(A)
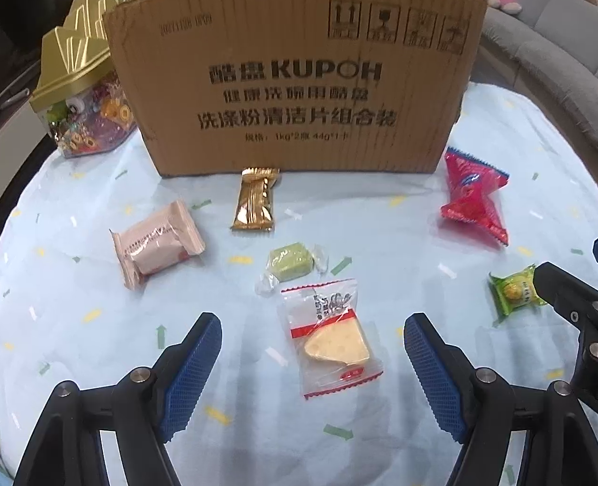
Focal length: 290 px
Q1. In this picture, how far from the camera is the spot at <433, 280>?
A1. Approx. 6.7 inches.

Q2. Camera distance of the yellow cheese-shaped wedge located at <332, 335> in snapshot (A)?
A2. Approx. 5.8 inches.

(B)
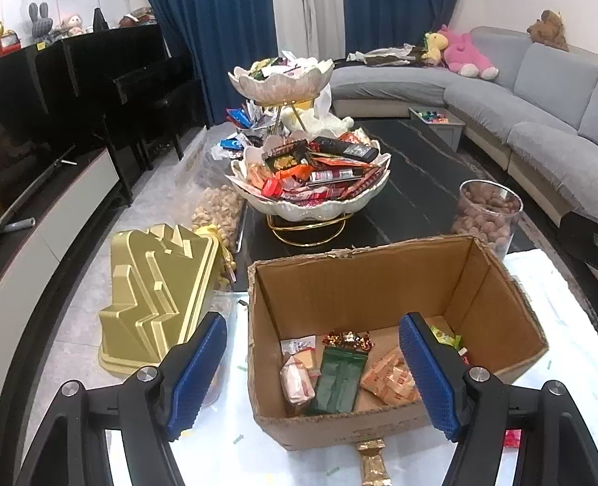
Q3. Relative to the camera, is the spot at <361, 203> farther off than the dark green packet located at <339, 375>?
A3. Yes.

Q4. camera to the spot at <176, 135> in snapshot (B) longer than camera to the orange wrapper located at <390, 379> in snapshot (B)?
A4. Yes.

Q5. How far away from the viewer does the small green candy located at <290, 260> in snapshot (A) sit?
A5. Approx. 6.9 inches.

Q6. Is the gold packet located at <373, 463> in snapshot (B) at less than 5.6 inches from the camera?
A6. No.

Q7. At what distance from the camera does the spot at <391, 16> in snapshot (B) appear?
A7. Approx. 73.0 inches.

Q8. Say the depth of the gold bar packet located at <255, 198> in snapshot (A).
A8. Approx. 7.9 inches.

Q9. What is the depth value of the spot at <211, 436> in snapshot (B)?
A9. Approx. 10.9 inches.

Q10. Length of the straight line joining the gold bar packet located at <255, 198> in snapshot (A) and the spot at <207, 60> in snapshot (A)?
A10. Approx. 3.9 inches.

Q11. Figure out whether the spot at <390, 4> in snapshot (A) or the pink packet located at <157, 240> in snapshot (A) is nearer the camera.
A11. The spot at <390, 4> in snapshot (A).

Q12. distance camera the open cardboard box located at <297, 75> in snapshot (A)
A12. Approx. 6.0 inches.

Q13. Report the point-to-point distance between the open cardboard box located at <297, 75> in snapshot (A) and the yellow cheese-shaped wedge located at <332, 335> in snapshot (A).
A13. Approx. 5.9 inches.

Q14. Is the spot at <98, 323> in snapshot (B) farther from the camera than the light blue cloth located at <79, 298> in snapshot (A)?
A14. Yes.

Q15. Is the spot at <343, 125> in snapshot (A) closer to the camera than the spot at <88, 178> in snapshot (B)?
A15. Yes.

